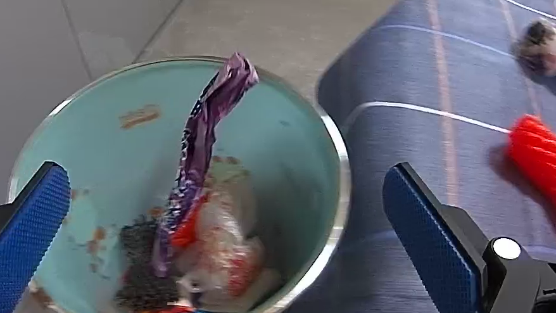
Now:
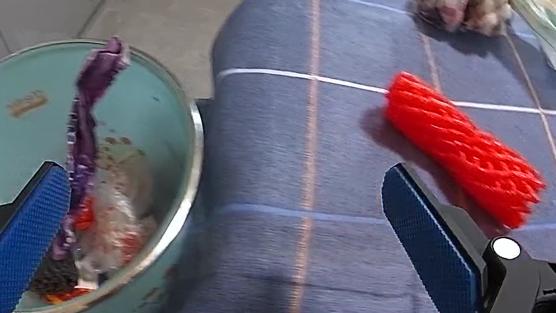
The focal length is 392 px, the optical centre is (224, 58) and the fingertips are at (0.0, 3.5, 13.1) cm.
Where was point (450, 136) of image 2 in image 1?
out of view
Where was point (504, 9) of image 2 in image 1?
out of view
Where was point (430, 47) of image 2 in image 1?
[533, 90]
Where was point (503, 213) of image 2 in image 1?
out of view
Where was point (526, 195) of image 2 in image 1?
out of view
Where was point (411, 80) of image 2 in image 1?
[535, 122]
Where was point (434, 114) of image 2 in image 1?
[551, 153]
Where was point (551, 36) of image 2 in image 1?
out of view
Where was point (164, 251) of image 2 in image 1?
[315, 279]
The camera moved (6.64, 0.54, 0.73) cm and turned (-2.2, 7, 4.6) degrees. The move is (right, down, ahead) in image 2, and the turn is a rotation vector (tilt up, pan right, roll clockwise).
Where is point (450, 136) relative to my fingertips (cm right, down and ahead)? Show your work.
Same point in image 1: out of view, so can't triangulate
Depth by eye ~ 18.0 cm
Right of the camera ~ 12.0 cm
Down from the camera ~ 4.1 cm
Offset = (right, down, depth) - fingertips = (12.0, 4.1, 18.0) - (0.0, 3.5, 13.1) = (12.0, 0.6, 4.9) cm
Would the fingertips close on that exact spot? no
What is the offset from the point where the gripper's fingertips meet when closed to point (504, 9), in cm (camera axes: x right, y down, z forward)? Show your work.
Same point in image 1: out of view, so can't triangulate
Depth by eye ~ 24.5 cm
Right of the camera ~ 21.7 cm
Down from the camera ~ -3.8 cm
Offset = (right, down, depth) - fingertips = (21.7, -3.8, 24.5) - (0.0, 3.5, 13.1) = (21.7, -7.3, 11.4) cm
Would the fingertips close on that exact spot? no
